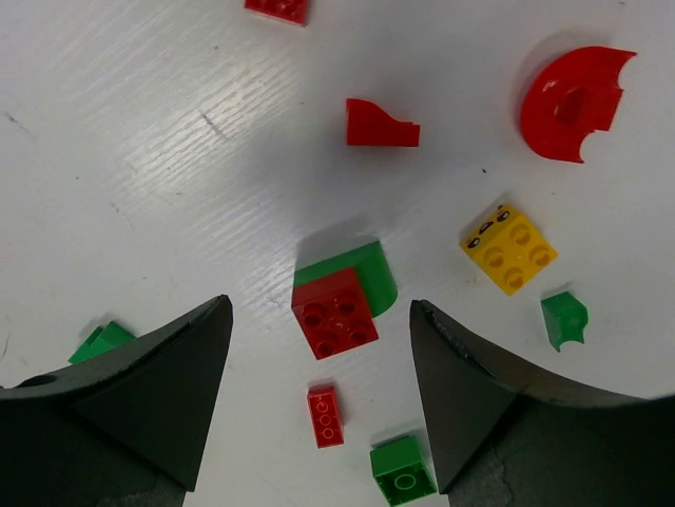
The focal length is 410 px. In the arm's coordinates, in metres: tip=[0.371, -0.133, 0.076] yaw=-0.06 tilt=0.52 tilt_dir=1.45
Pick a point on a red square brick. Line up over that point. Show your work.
Red square brick: at (335, 313)
Spot straight below the gripper: (321, 243)
Error right in the picture ≈ 0.006 m
Error up in the picture ≈ -0.022 m
Picture right, in the arm's axes = (cos(yaw), sin(yaw)) = (cos(-0.06), sin(-0.06)) = (0.998, -0.060)
Picture up, in the arm's axes = (-sin(yaw), cos(yaw)) = (0.060, 0.998)
Move = error right · picture right + error up · picture up = 0.006 · (0.998, -0.060) + (-0.022) · (0.060, 0.998) = (0.005, -0.022) m
New position = tip + move = (0.371, -0.133) + (0.005, -0.022) = (0.376, -0.155) m
Distance to move = √(0.005² + (-0.022)²) = 0.023 m
Already lined up (within 0.02 m)? 0.023 ≥ 0.02, so no
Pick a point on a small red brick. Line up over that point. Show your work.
Small red brick: at (325, 415)
Spot straight below the gripper: (321, 243)
Error right in the picture ≈ 0.001 m
Error up in the picture ≈ -0.104 m
Picture right, in the arm's axes = (cos(yaw), sin(yaw)) = (cos(-0.06), sin(-0.06)) = (0.998, -0.060)
Picture up, in the arm's axes = (-sin(yaw), cos(yaw)) = (0.060, 0.998)
Move = error right · picture right + error up · picture up = 0.001 · (0.998, -0.060) + (-0.104) · (0.060, 0.998) = (-0.005, -0.104) m
New position = tip + move = (0.371, -0.133) + (-0.005, -0.104) = (0.366, -0.237) m
Distance to move = √((-0.005)² + (-0.104)²) = 0.104 m
Already lined up (within 0.02 m)? 0.104 ≥ 0.02, so no
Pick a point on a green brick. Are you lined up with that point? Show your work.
Green brick: at (401, 469)
Spot straight below the gripper: (321, 243)
Error right in the picture ≈ 0.048 m
Error up in the picture ≈ -0.143 m
Picture right, in the arm's axes = (cos(yaw), sin(yaw)) = (cos(-0.06), sin(-0.06)) = (0.998, -0.060)
Picture up, in the arm's axes = (-sin(yaw), cos(yaw)) = (0.060, 0.998)
Move = error right · picture right + error up · picture up = 0.048 · (0.998, -0.060) + (-0.143) · (0.060, 0.998) = (0.039, -0.146) m
New position = tip + move = (0.371, -0.133) + (0.039, -0.146) = (0.410, -0.279) m
Distance to move = √(0.039² + (-0.146)²) = 0.151 m
Lined up (within 0.02 m)? 0.151 ≥ 0.02, so no
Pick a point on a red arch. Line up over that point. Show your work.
Red arch: at (575, 100)
Spot straight below the gripper: (321, 243)
Error right in the picture ≈ 0.110 m
Error up in the picture ≈ 0.070 m
Picture right, in the arm's axes = (cos(yaw), sin(yaw)) = (cos(-0.06), sin(-0.06)) = (0.998, -0.060)
Picture up, in the arm's axes = (-sin(yaw), cos(yaw)) = (0.060, 0.998)
Move = error right · picture right + error up · picture up = 0.110 · (0.998, -0.060) + 0.070 · (0.060, 0.998) = (0.114, 0.063) m
New position = tip + move = (0.371, -0.133) + (0.114, 0.063) = (0.485, -0.070) m
Distance to move = √(0.114² + 0.063²) = 0.130 m
Already lined up (within 0.02 m)? 0.130 ≥ 0.02, so no
